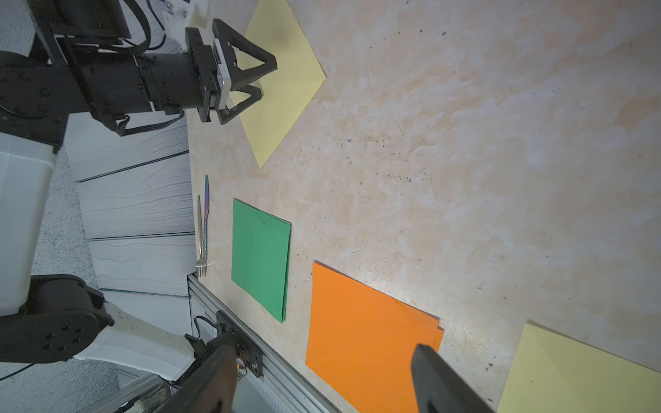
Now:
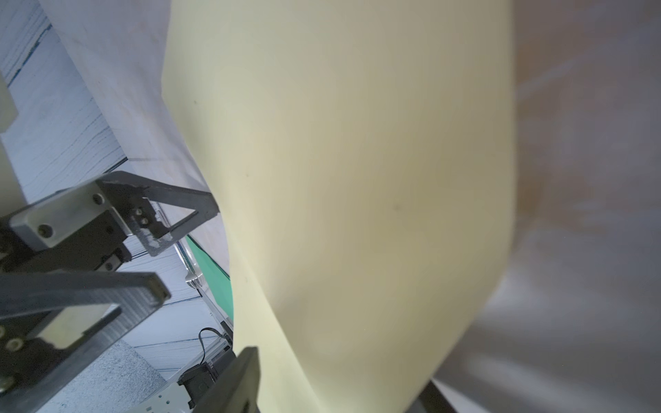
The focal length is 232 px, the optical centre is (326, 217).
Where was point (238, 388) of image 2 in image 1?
on the gripper
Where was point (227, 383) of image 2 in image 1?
on the gripper
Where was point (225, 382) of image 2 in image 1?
on the gripper
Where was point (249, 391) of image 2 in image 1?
on the gripper
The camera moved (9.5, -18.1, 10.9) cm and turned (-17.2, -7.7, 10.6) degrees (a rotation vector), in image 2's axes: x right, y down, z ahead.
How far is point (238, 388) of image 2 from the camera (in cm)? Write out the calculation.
Same point in image 1: it moves with the camera, so can't triangulate
Estimated depth ≈ 7.2 cm
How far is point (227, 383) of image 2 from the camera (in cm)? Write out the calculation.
Same point in image 1: it moves with the camera, so can't triangulate
Estimated depth ≈ 7.2 cm
